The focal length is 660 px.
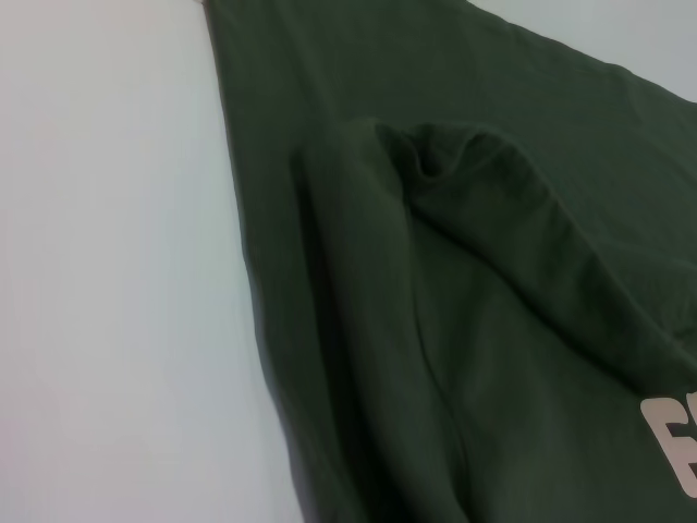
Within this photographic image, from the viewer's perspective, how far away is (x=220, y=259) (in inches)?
9.28

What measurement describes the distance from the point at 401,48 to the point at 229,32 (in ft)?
0.390

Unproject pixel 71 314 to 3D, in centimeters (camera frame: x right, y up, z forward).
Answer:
(-7.9, -1.4, 19.6)

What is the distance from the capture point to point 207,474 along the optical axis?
0.190m

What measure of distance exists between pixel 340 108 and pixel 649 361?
189 millimetres

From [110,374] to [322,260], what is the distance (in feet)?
0.309

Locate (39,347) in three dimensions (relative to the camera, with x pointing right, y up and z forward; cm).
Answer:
(-8.4, -2.3, 18.6)

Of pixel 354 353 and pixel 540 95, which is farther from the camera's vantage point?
pixel 540 95

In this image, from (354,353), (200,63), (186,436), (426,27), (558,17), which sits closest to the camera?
(186,436)

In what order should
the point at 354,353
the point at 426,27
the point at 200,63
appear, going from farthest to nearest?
the point at 426,27 > the point at 200,63 > the point at 354,353

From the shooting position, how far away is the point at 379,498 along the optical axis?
0.694 ft

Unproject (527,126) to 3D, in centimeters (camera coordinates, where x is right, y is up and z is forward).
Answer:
(11.6, 8.6, 41.5)

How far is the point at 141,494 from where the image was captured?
17.8 centimetres

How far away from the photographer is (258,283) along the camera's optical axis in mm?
236

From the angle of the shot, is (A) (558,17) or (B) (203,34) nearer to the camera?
(B) (203,34)

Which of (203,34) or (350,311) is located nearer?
(350,311)

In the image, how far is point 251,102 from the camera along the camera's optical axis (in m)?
0.290

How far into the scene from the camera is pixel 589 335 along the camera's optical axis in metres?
0.309

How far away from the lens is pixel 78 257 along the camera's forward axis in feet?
0.682

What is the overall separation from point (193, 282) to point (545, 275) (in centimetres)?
16.4

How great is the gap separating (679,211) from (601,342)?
18.7 centimetres

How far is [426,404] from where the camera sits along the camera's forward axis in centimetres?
23.7

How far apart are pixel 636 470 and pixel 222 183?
0.209 m
